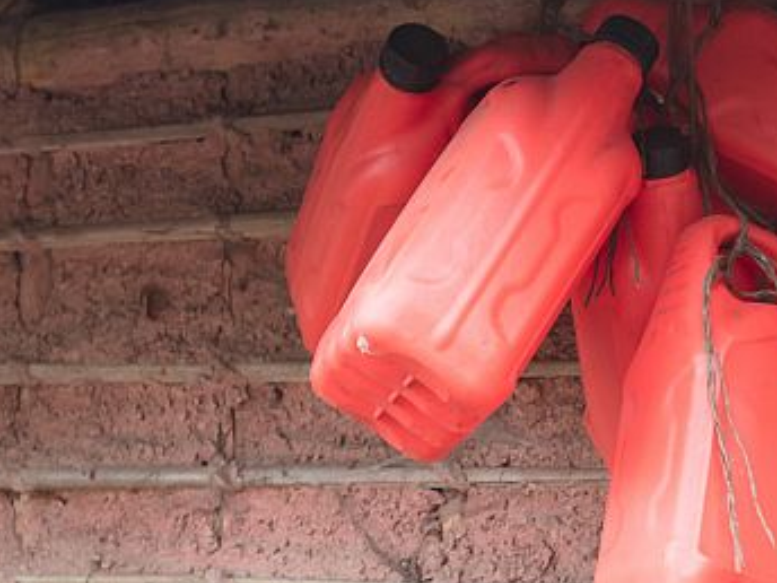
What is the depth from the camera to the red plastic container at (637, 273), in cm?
212.9
